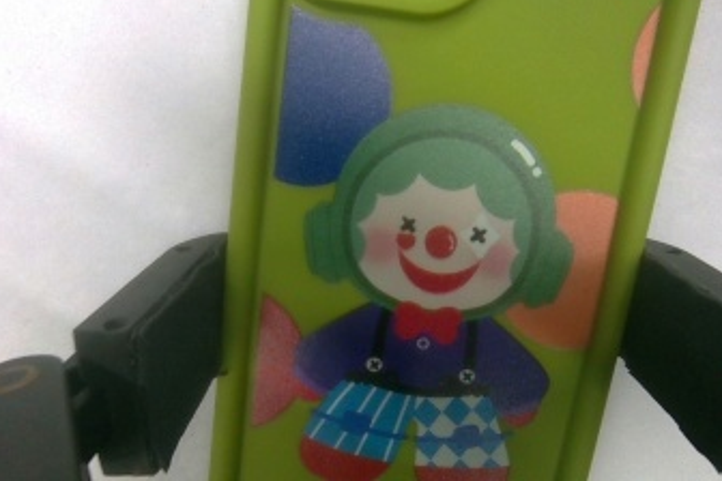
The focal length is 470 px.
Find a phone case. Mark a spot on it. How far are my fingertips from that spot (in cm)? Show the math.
Where the fingertips would meet: at (414, 249), depth ≈ 11.2 cm
Phone case: at (456, 123), depth ≈ 7.5 cm
Ahead = object depth − fingertip depth = 7.5 − 11.2 = -3.7 cm
Right of the fingertips ≈ 0.4 cm
Down from the fingertips ≈ -2.2 cm
Total distance = √(ahead² + right² + down²) = √((-3.7)² + 0.4² + (-2.2)²) = 4.3 cm
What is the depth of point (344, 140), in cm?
7.6
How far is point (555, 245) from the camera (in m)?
0.078
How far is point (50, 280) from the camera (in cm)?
10.4
